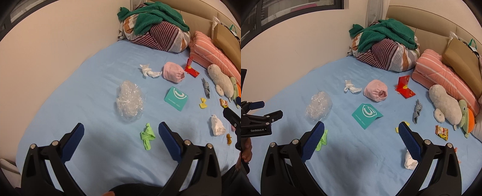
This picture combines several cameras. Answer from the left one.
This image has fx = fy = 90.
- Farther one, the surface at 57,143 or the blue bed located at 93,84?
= blue bed located at 93,84
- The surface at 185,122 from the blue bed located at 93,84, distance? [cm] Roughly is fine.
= 44
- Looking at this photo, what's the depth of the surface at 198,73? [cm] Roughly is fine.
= 41
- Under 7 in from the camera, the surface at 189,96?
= nope
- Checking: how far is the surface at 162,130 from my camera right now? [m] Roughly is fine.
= 0.10
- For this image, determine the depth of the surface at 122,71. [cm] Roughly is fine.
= 46
